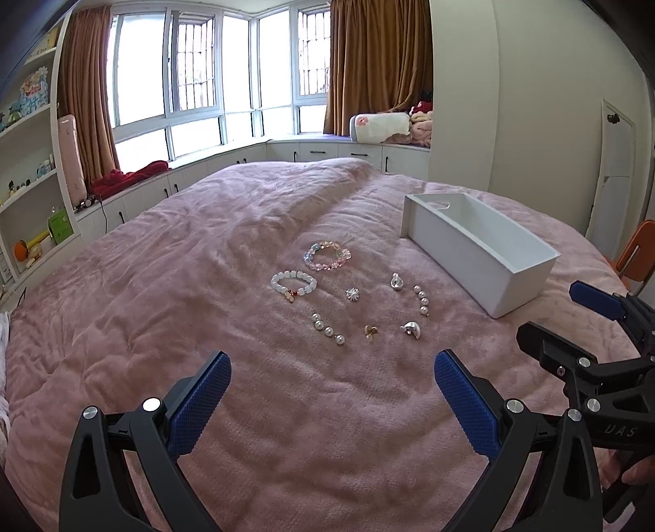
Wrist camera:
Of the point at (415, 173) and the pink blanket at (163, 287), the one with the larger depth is the point at (415, 173).
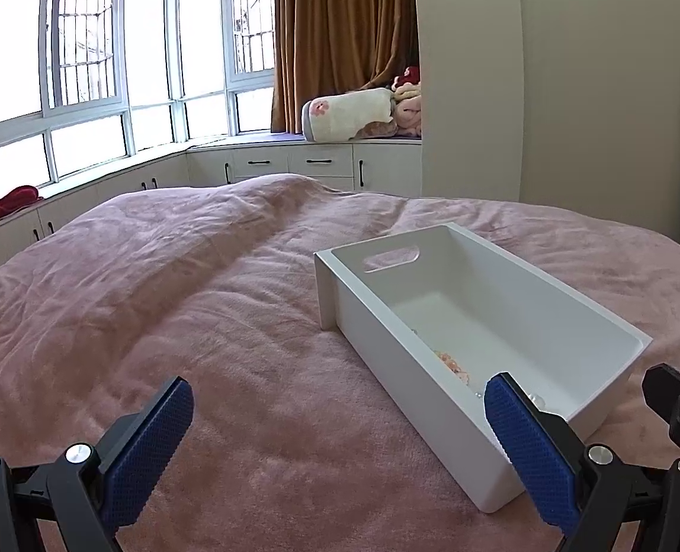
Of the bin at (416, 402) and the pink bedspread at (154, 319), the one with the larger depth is the pink bedspread.
